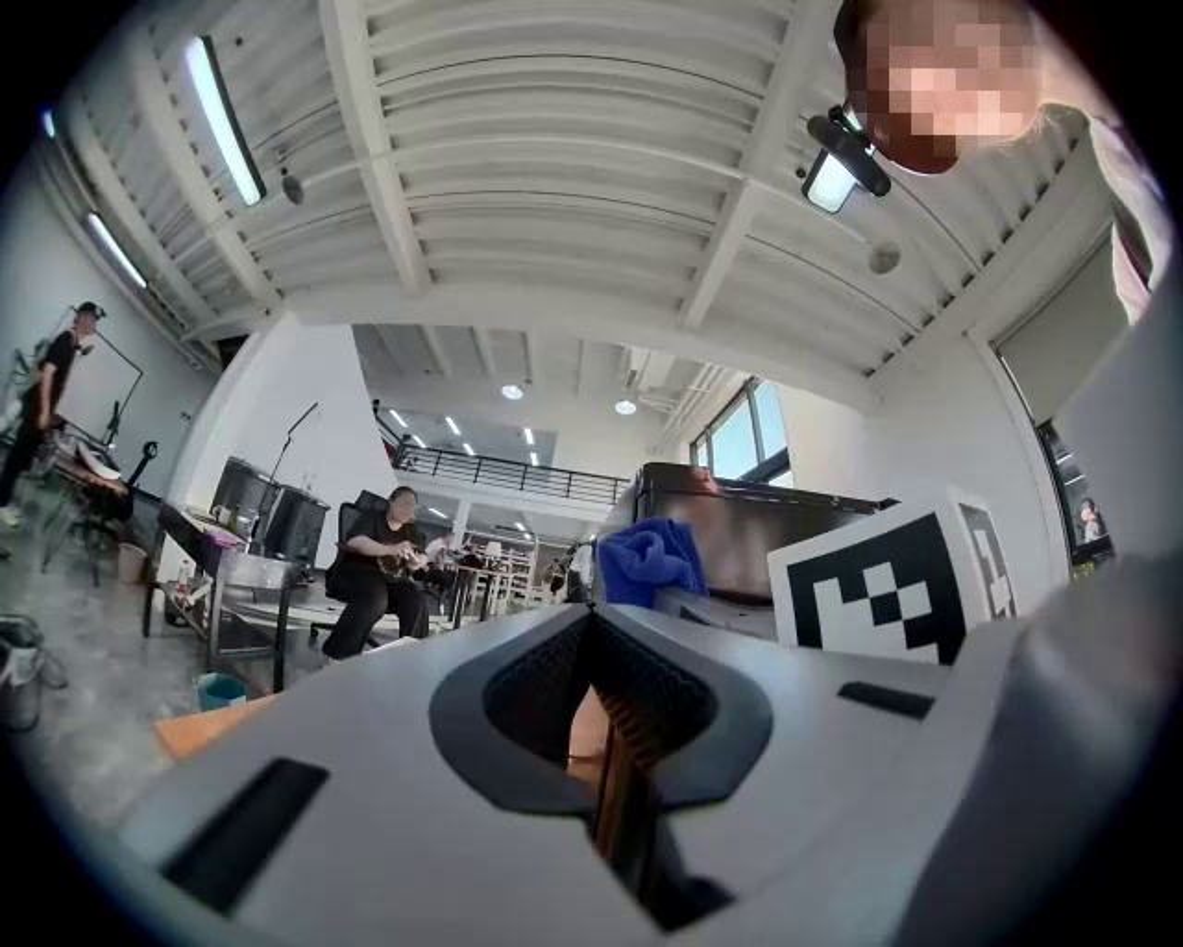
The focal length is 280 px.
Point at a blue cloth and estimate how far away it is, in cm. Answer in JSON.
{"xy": [655, 553], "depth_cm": 18.5}
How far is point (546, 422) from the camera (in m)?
5.812
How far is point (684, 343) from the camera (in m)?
1.749
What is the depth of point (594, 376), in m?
5.494
